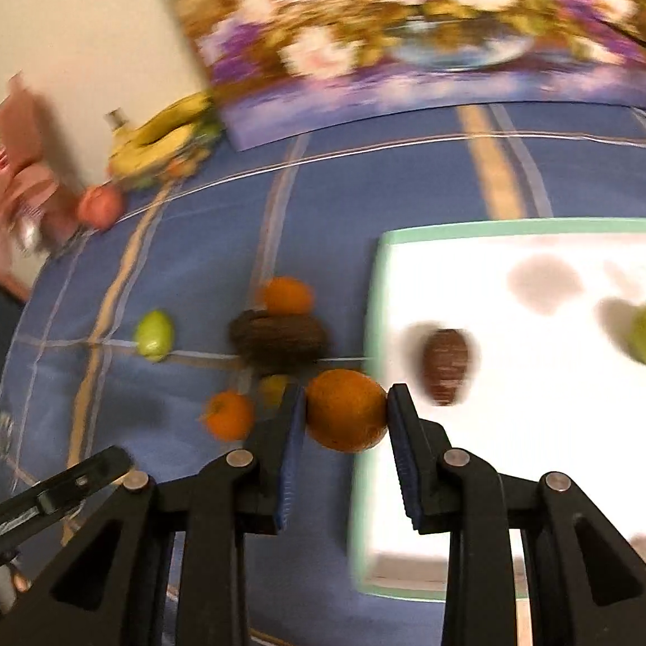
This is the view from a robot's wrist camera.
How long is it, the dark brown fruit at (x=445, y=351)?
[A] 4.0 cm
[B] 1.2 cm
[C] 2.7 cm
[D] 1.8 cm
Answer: [A] 4.0 cm
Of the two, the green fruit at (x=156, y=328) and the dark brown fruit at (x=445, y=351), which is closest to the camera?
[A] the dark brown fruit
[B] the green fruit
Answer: [A] the dark brown fruit
